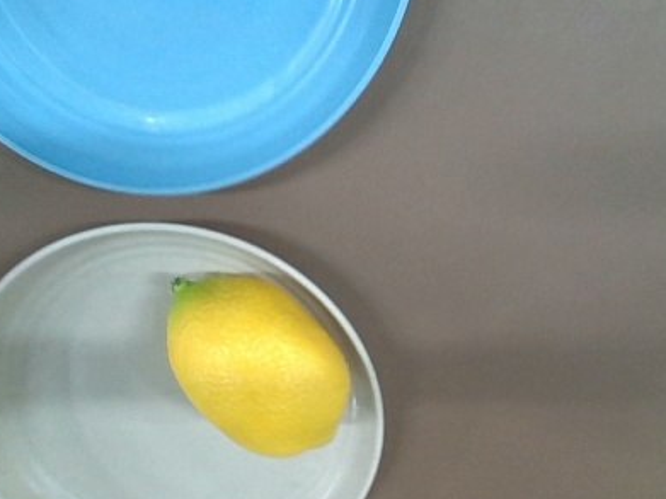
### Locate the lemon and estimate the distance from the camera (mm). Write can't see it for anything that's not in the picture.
(259,365), 256 mm

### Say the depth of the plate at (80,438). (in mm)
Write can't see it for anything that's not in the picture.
321

